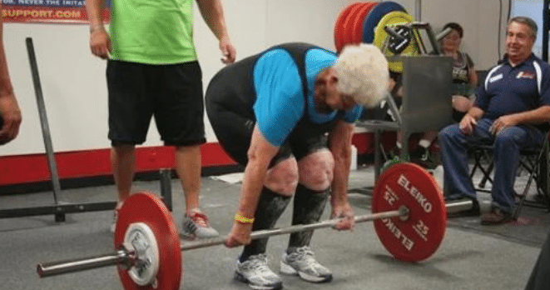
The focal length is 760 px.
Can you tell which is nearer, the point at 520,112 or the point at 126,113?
the point at 126,113

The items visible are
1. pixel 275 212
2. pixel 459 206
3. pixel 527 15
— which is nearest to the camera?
pixel 275 212

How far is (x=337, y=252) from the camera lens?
3.23 m

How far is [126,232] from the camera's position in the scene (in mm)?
2467

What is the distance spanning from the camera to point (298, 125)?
8.07 ft

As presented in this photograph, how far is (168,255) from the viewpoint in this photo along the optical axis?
2.23 m

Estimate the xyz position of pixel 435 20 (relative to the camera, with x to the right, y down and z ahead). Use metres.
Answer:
(1.35, -1.04, 6.38)

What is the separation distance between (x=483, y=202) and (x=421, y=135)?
137 cm

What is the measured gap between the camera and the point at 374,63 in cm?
229

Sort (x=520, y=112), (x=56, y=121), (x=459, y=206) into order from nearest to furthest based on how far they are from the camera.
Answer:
(x=459, y=206), (x=520, y=112), (x=56, y=121)

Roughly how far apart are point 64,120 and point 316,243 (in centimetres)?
216

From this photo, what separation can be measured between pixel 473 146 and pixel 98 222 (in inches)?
78.8

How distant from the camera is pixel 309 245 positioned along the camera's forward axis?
10.8ft

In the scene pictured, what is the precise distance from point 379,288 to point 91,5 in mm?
1681

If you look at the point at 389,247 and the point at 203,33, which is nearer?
the point at 389,247

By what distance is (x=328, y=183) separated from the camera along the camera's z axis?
2.72 m

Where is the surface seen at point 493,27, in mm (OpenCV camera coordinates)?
(1915, -1023, 6656)

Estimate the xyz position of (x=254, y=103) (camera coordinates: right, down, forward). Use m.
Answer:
(-0.07, -0.14, 2.63)

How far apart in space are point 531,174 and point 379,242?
1125mm

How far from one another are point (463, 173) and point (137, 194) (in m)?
2.17

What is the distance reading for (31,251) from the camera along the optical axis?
10.6 feet

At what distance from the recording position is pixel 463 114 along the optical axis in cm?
551

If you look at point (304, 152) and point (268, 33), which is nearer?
point (304, 152)
